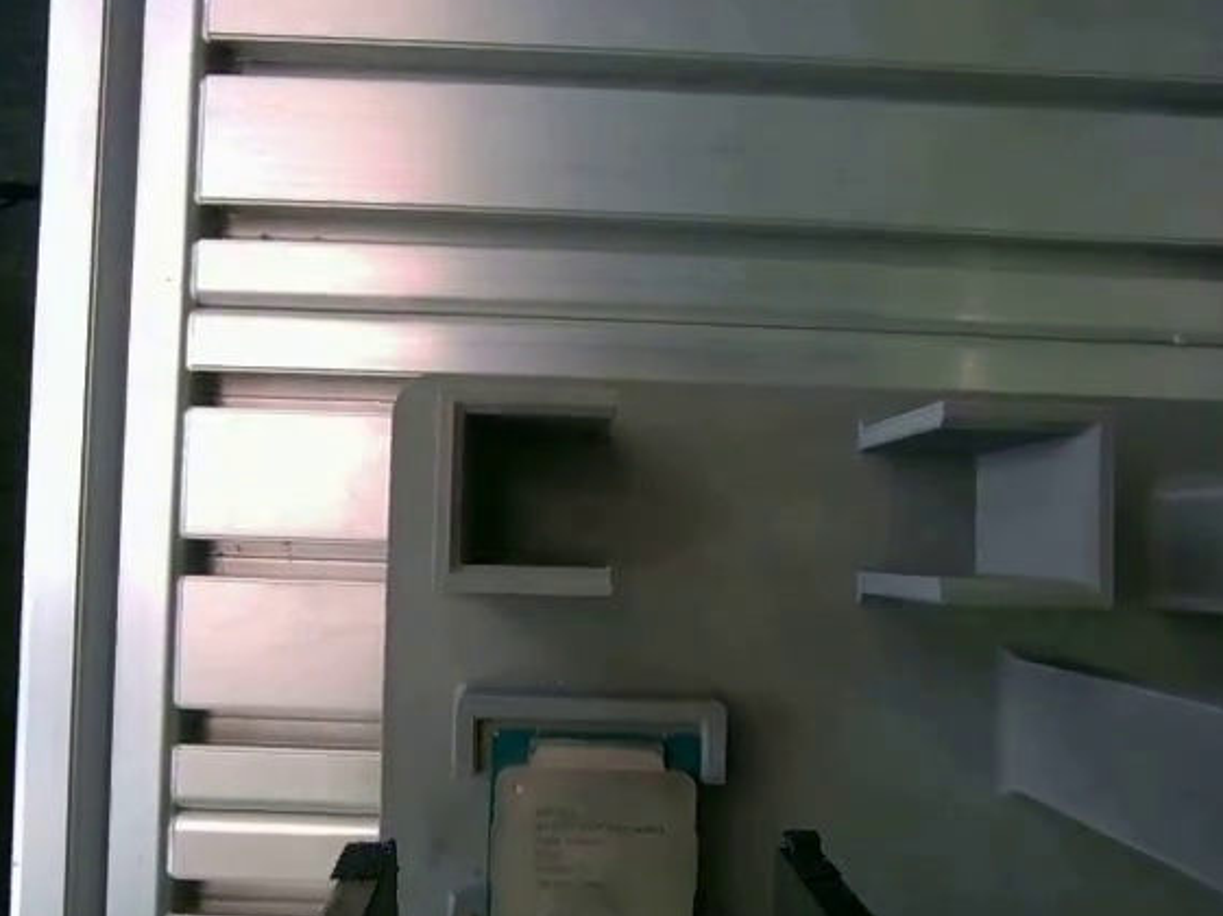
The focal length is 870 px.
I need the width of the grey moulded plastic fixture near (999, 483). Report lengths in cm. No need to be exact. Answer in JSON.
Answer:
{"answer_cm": 5}
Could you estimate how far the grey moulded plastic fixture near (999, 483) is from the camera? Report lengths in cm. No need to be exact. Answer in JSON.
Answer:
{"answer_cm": 19}
